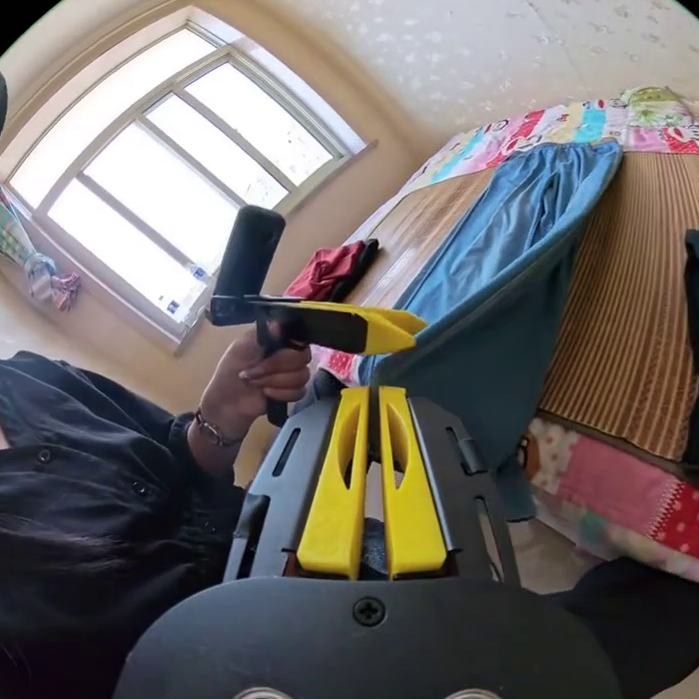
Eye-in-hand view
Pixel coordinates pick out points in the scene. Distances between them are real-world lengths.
Straight-line distance, the spot at pixel column 398, row 210 to the spot at pixel column 180, row 316?
=> ~1.51 m
please estimate depth for the spot at pixel column 202, row 297
=> ~1.76 m
Estimate the camera's range to the spot at pixel column 411, row 160.
=> ~2.03 m
distance camera the spot at pixel column 180, row 316
=> ~1.74 m
Measure the spot at pixel column 202, row 297 to the spot at pixel column 243, row 160, straight line.
=> ~1.06 m
At what distance from the camera does the spot at pixel column 243, row 160 appear?
=> ~1.78 m
How far from the camera would you say the spot at pixel column 398, row 210 is?
=> ~1.24 m
